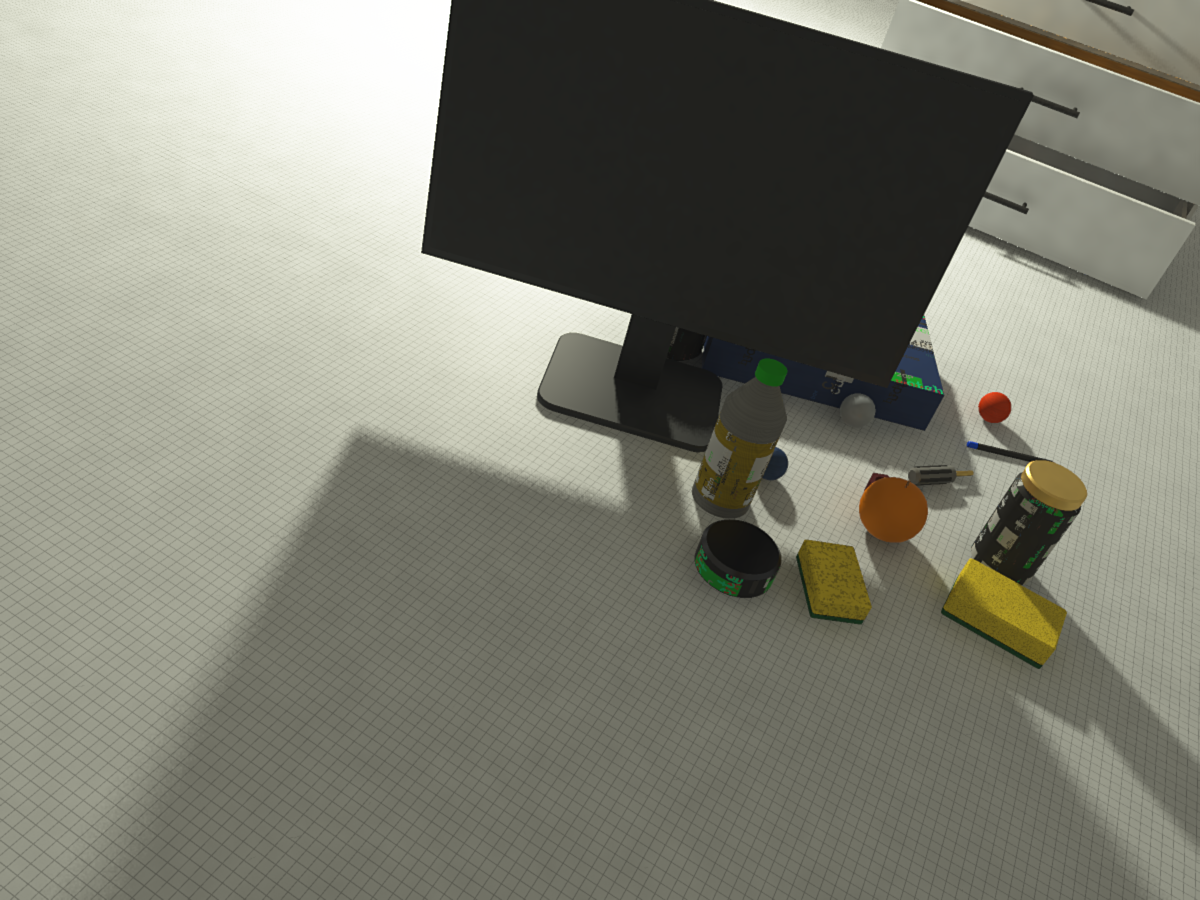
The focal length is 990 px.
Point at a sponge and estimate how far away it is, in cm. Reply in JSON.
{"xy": [1005, 613], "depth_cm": 101.9}
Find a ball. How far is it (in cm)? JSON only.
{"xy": [857, 410], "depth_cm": 125.1}
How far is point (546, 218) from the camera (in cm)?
110.6
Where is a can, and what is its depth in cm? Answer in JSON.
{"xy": [737, 558], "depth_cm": 99.1}
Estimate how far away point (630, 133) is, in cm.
103.1
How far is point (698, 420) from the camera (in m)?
1.20
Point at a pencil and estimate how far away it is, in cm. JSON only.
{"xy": [1003, 452], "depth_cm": 130.2}
